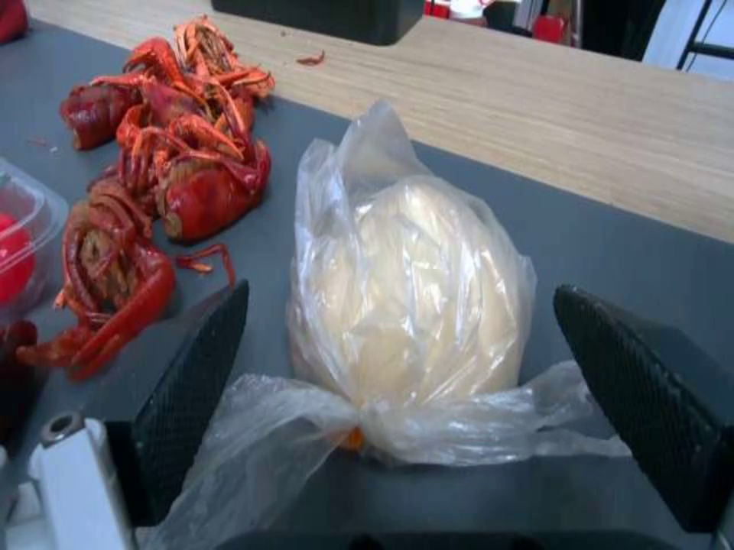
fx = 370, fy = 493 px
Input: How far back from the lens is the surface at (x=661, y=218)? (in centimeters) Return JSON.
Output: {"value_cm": 20.6}
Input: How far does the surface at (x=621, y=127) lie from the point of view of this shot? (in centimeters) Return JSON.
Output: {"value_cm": 27.1}
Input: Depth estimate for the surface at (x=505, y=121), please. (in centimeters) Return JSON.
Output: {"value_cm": 27.4}
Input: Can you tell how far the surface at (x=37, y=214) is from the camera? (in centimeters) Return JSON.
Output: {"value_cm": 14.6}
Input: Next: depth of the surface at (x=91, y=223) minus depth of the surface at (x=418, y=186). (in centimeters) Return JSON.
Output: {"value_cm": 3.2}
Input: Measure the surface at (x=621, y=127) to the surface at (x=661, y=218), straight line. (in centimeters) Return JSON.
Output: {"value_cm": 9.0}
